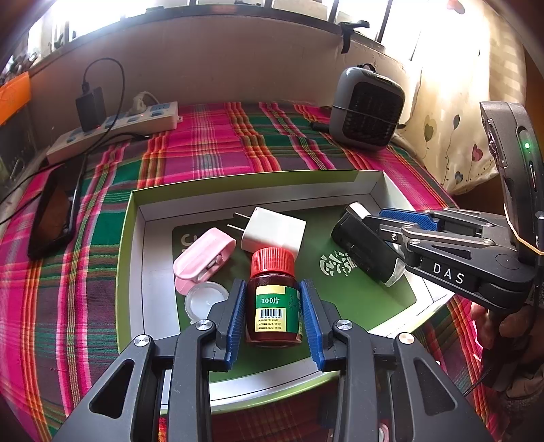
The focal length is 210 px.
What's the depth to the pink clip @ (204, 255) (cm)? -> 12.0 cm.
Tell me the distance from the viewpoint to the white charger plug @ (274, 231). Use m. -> 0.142 m.
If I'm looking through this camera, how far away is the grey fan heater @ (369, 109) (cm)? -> 24.9 cm.
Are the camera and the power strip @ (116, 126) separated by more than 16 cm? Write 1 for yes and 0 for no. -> 1
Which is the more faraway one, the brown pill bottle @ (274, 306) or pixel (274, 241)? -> Pixel (274, 241).
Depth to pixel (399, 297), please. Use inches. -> 5.8 in.
